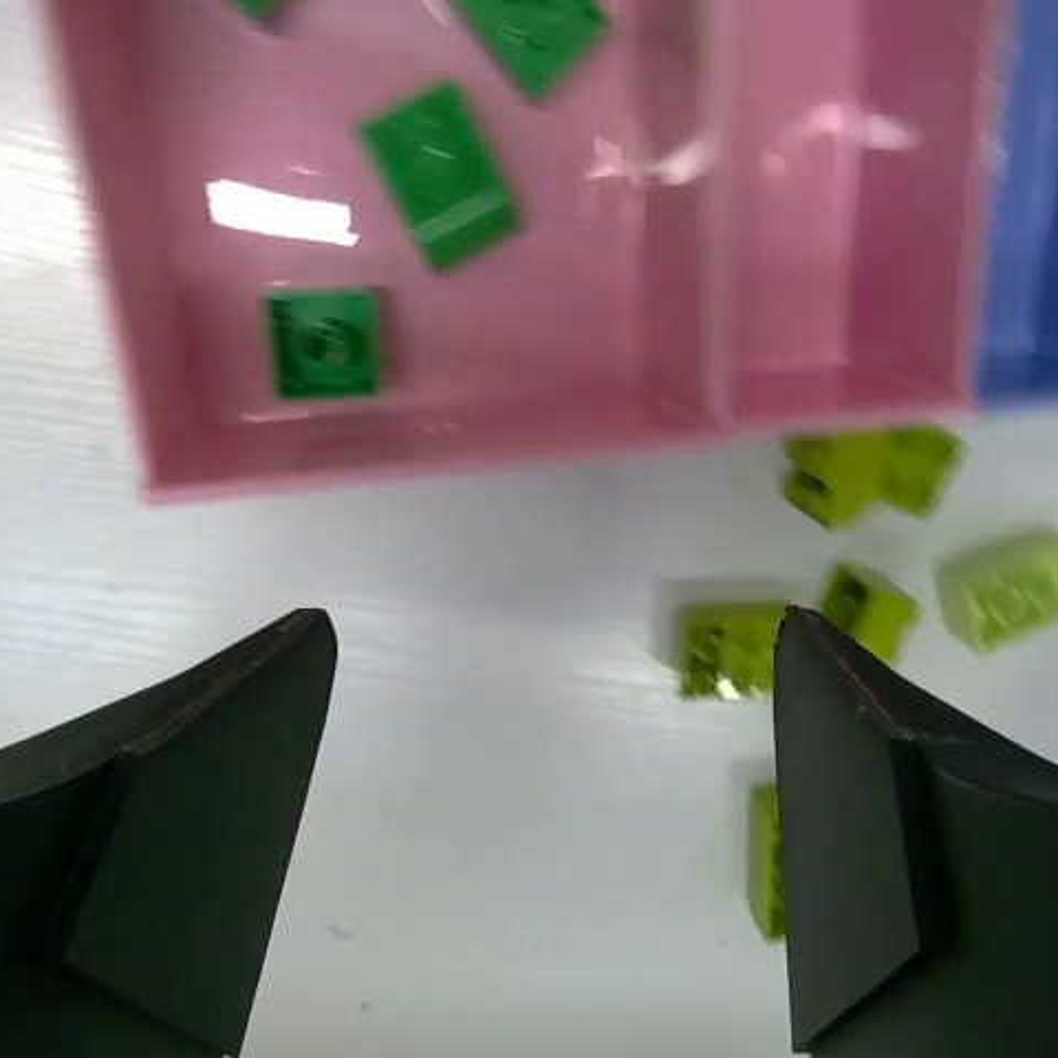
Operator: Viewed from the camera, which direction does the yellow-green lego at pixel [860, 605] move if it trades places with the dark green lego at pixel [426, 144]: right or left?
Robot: Left
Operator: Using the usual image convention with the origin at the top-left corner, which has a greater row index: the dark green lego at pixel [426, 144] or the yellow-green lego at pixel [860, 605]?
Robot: The yellow-green lego
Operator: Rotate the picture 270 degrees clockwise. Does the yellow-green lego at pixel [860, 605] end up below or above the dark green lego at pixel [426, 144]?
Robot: Above
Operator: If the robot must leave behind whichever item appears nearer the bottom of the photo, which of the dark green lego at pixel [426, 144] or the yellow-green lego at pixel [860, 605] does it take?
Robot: The dark green lego
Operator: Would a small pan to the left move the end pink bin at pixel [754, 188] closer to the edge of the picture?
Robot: Yes
